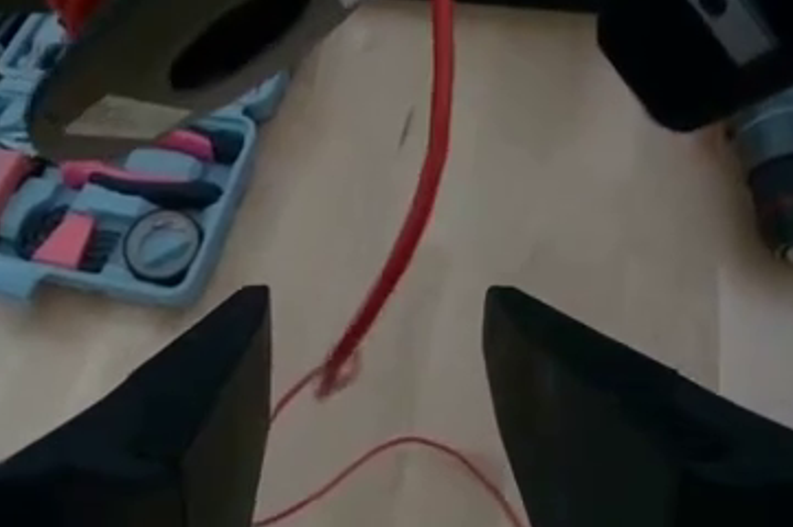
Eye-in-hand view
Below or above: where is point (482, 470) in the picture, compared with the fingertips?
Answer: Point (482, 470) appears below the fingertips in the picture.
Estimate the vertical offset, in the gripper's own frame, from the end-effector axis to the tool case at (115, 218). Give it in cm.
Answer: The up/down offset of the tool case at (115, 218) from the tool axis, in the gripper frame, is 9.2 centimetres down.
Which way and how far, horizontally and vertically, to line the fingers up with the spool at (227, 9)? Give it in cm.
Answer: 2.3 centimetres left and 4.6 centimetres up in the gripper's frame.
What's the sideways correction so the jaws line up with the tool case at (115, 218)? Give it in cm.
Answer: That's 12.5 centimetres left.
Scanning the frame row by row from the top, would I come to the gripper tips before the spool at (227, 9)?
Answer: No.
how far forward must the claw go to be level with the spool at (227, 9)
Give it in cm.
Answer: 0.7 centimetres forward.
